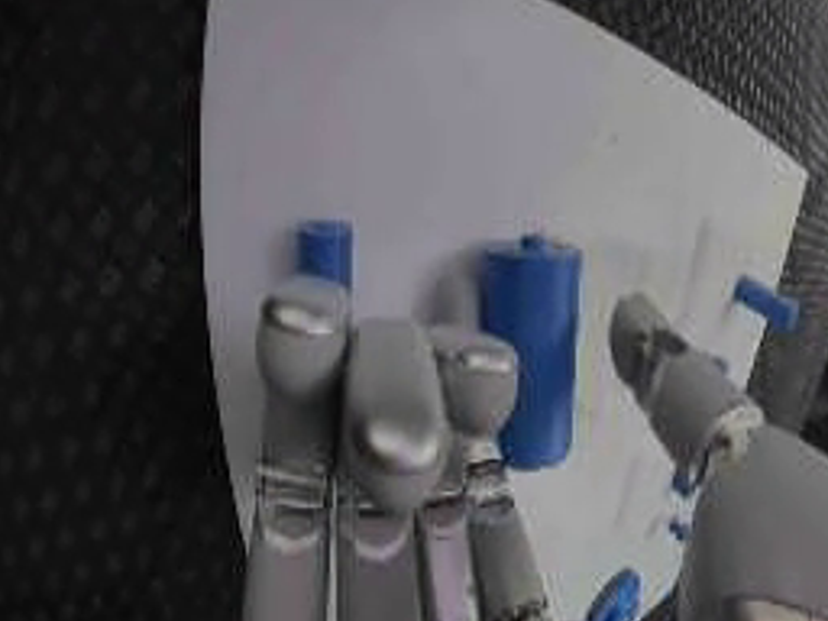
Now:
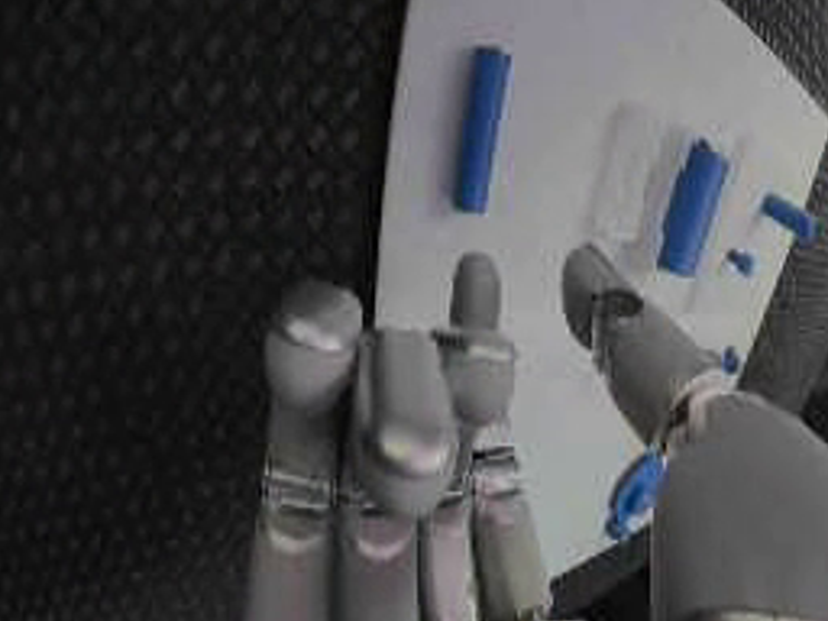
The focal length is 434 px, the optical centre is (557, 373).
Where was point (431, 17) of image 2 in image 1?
[247, 202]
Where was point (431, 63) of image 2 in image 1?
[259, 261]
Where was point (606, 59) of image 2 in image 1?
[512, 184]
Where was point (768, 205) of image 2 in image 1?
[740, 291]
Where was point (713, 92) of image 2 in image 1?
[664, 183]
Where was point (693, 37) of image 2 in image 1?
[634, 123]
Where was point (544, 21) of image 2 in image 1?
[414, 158]
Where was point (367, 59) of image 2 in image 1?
[179, 274]
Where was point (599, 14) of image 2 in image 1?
[496, 127]
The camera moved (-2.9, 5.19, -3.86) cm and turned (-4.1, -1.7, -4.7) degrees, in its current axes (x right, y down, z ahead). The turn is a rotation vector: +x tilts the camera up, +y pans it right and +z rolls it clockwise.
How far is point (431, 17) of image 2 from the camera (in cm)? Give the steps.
Same point in image 1: (247, 202)
Lens distortion: too large to triangulate
Estimated depth ≈ 12.9 cm
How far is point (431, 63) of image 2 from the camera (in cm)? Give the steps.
Same point in image 1: (259, 261)
Lens distortion: too large to triangulate
Estimated depth ≈ 13.7 cm
